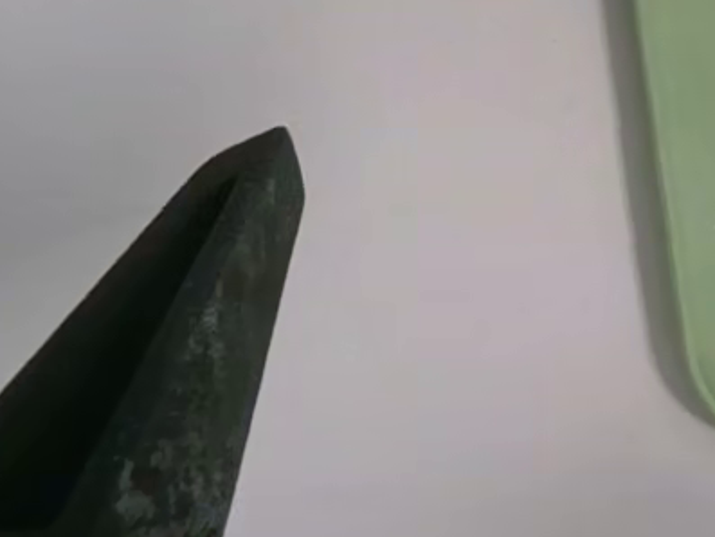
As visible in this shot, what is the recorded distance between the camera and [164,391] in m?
0.093

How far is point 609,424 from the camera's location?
0.331 meters

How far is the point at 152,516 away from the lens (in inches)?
3.59

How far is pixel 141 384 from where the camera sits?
0.305 ft

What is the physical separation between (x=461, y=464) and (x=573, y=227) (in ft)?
0.243

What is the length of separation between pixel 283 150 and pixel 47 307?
0.229 metres

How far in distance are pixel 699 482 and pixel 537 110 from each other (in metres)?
0.118

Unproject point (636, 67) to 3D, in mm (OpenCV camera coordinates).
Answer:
(83, -60, 339)

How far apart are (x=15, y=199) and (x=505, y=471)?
15.2 centimetres

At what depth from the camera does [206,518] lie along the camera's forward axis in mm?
103

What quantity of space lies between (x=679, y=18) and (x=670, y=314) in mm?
89

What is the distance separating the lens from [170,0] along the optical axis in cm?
34.6

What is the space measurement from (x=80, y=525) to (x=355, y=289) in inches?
10.08

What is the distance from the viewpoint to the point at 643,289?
1.093 feet

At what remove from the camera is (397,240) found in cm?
33.8

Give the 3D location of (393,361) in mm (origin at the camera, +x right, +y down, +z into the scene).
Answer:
(11, 26, 335)

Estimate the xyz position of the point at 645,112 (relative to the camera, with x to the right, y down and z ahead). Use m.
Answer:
(0.085, -0.046, 0.337)

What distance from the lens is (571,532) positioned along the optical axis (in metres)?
0.329
